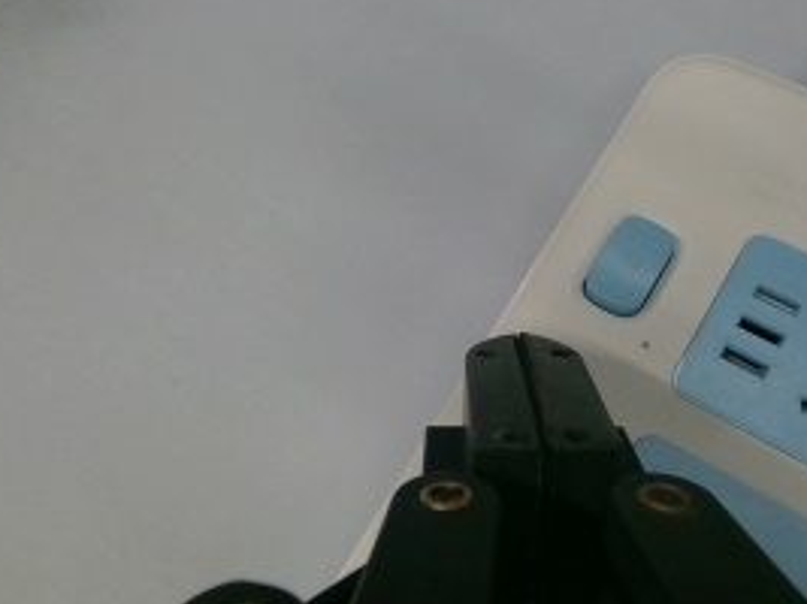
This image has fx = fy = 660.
Input: Quick check: the blue switch at (x=636, y=255) wider than 1 inch?
Output: No
